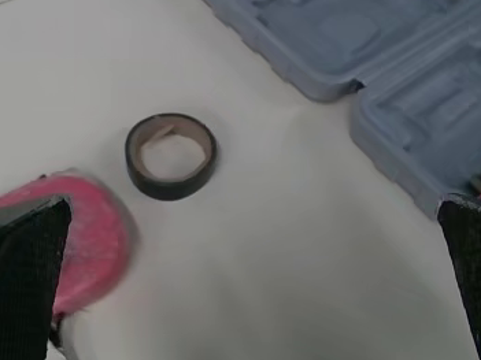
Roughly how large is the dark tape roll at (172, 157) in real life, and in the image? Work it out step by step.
Actual size: about 4.2 cm
Edge pixels: (126, 157), (217, 157)
Size in pixels = 217 - 126 = 91 px
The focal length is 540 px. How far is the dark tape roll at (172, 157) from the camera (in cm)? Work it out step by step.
Depth = focal length * actual size / size in pixels = 540 * 4.2 / 91 = 24.9 cm
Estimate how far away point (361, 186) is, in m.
0.255
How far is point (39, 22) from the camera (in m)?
0.312
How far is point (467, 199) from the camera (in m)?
0.095
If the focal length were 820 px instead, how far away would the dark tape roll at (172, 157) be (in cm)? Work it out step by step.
Depth = focal length * actual size / size in pixels = 820 * 4.2 / 91 = 37.8 cm
